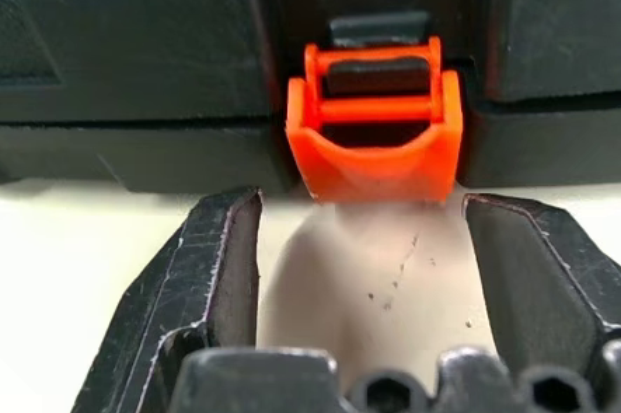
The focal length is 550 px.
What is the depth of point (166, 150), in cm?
10.3
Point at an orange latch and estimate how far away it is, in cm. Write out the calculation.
Location: (412, 171)
Edges: (286, 121), (461, 118)
Apparent size = √((461 - 286)² + (121 - 118)²) = 175 px
Real size ≈ 2.6 cm
Depth = focal length · real size / apparent size = 550 · 2.6 / 175 = 8.2 cm
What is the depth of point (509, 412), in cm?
5.7
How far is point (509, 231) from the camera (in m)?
0.090
